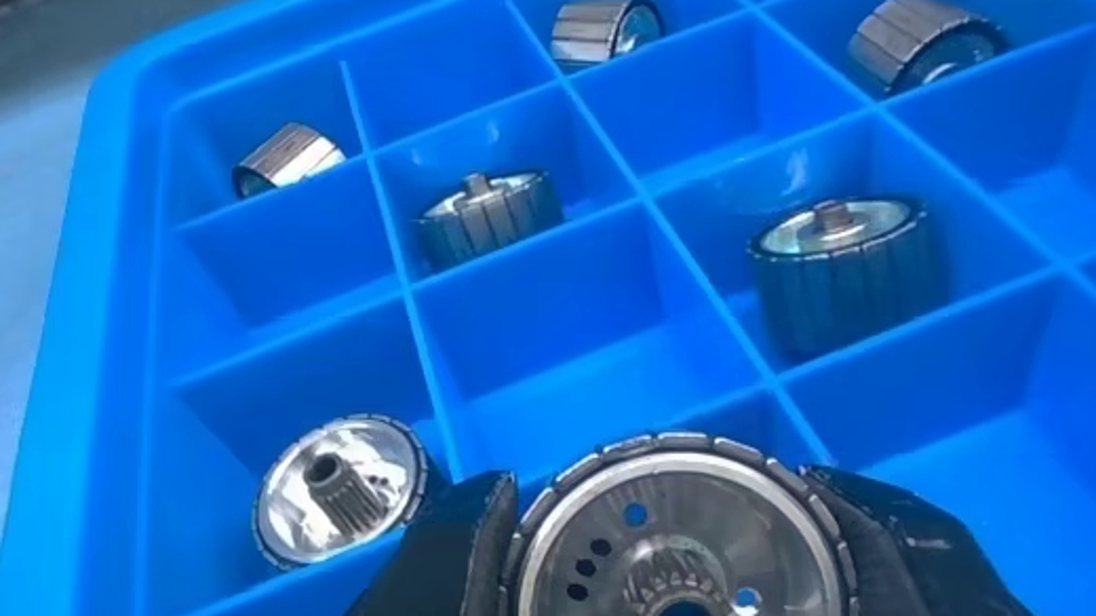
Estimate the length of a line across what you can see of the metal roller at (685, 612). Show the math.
Real size ≈ 3.8 cm
Endpoints: (502, 612), (856, 612)
Apparent size = 856 - 502 = 354 px
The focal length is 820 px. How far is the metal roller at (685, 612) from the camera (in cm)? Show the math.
Distance from the camera = focal length * real size / apparent size = 820 * 3.8 / 354 = 8.8 cm
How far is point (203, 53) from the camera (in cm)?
22.4
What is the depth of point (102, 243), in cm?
16.7
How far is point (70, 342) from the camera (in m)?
0.148
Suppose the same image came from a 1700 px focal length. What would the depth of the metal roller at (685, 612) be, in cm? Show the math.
Distance from the camera = focal length * real size / apparent size = 1700 * 3.8 / 354 = 18.2 cm
